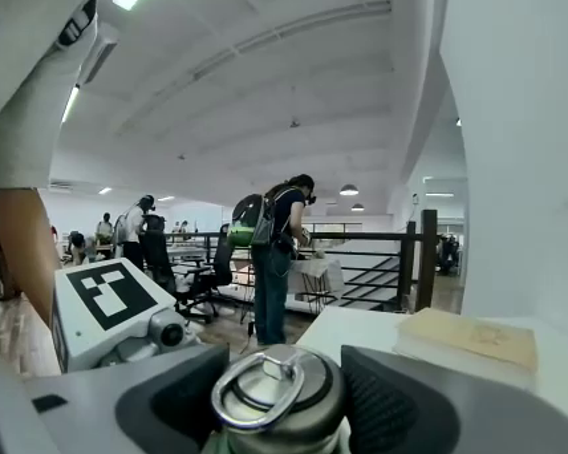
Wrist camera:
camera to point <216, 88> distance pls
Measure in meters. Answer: Around 3.169 meters.
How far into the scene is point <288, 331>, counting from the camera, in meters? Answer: Around 2.007 meters.
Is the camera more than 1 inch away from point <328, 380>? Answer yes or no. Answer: Yes.
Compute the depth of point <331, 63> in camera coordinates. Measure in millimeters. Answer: Around 2732 millimeters.
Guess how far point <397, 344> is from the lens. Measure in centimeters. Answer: Around 28.0 centimeters.
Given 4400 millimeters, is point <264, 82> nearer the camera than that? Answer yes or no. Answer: Yes.
